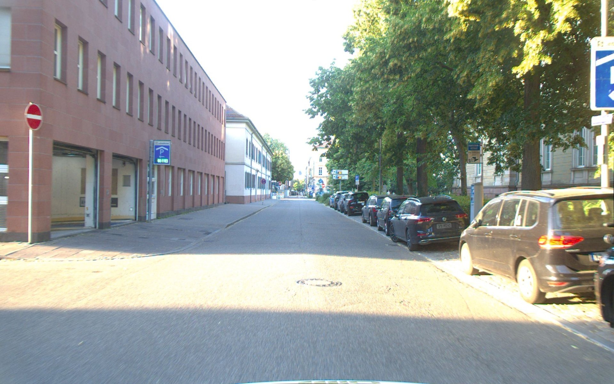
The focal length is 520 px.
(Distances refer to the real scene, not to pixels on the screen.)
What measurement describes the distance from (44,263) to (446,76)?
12979 mm

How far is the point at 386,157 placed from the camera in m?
47.0

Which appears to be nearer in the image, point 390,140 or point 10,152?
point 10,152

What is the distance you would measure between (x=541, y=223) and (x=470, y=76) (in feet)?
25.6

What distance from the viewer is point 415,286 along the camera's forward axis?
28.9 ft

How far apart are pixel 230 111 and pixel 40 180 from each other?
4243 centimetres

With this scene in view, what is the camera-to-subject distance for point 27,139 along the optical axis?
41.2 ft

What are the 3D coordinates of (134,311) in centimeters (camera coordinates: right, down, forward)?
(-221, 145, 642)

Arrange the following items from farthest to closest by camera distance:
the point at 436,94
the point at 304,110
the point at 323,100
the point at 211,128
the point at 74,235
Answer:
the point at 211,128, the point at 304,110, the point at 323,100, the point at 436,94, the point at 74,235

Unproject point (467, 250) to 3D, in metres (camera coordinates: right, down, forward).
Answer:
(3.22, 1.22, 10.70)

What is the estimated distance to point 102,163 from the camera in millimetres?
17103

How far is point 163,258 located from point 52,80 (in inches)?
216

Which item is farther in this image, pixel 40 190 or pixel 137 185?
pixel 137 185

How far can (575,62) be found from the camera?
15.6m

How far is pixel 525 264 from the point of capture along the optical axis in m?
8.08

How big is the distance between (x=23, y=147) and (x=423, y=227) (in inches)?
414

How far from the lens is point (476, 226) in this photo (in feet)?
33.1

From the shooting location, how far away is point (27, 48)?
12244 millimetres

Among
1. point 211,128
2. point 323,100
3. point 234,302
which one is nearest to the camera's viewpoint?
point 234,302

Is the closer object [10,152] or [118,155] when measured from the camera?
[10,152]

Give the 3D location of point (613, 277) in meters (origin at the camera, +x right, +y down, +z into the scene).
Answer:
(3.24, 0.91, 5.55)

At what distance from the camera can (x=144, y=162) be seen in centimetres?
2175

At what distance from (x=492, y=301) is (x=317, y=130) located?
2854 centimetres
